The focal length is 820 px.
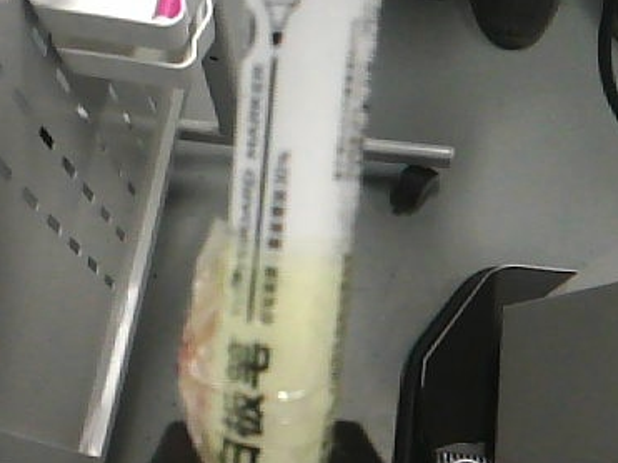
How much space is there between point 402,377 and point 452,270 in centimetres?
16.4

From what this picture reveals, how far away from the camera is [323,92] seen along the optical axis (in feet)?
0.297

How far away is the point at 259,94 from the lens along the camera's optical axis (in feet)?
0.300

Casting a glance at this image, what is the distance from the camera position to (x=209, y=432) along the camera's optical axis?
0.338ft

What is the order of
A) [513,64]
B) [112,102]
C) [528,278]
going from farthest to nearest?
[513,64] → [528,278] → [112,102]

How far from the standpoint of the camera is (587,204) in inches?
44.72

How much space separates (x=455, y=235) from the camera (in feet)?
3.665

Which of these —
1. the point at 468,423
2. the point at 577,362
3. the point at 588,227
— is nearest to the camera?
the point at 577,362

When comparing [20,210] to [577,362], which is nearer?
[20,210]

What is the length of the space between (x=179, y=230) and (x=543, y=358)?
52.5 cm

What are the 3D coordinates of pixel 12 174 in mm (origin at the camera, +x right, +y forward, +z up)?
(-160, 439, 31)

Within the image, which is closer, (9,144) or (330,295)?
(330,295)

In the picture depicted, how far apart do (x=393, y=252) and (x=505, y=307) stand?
0.796ft

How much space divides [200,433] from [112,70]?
0.410m

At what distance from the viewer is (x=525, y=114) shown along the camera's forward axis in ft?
3.879

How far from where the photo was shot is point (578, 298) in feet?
2.388

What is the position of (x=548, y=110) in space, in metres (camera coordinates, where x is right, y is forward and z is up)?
(0.336, 1.185, 0.170)

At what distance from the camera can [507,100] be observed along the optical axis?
1189 mm

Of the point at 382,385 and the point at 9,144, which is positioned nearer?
the point at 9,144

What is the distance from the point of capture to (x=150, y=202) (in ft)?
2.290

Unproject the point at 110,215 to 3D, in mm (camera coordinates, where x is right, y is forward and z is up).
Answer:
(-151, 620, 12)

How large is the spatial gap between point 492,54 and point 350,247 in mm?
1175

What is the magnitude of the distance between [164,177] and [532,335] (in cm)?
38.7
